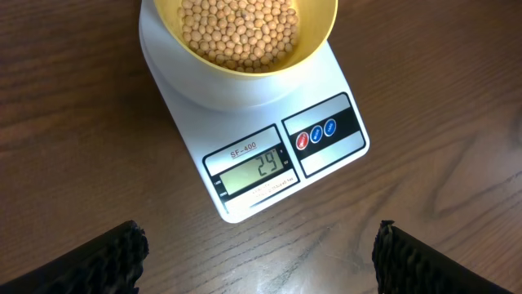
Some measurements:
Measured from the fingertips, the white scale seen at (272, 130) is 139 mm away.
Getting the TCP in line with the bowl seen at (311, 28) takes 36 mm right and 65 mm up.
Measured at the fingertips, my distance to the display is 131 mm.
Only counting the approach direction, the bowl is forward of the fingertip plane by 148 mm.
